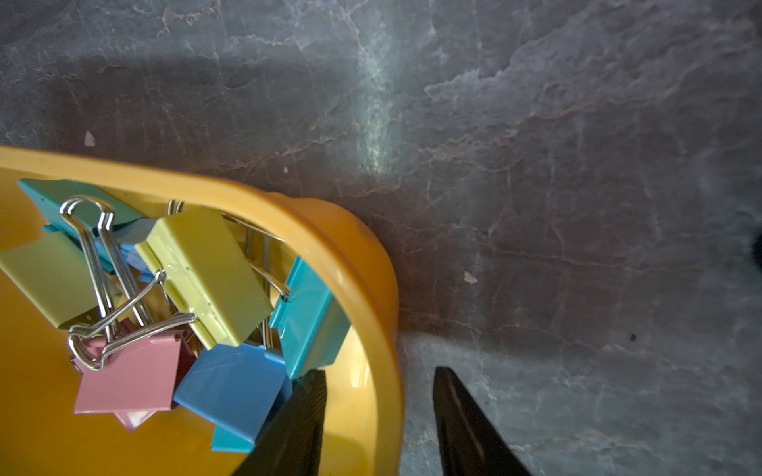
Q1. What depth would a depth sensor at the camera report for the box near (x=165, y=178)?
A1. 62 mm.

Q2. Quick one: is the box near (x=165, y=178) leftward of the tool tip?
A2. Yep.

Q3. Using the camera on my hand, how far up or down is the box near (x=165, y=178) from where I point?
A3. 71 mm up.

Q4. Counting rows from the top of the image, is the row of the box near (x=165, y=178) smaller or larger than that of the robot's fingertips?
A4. Smaller.

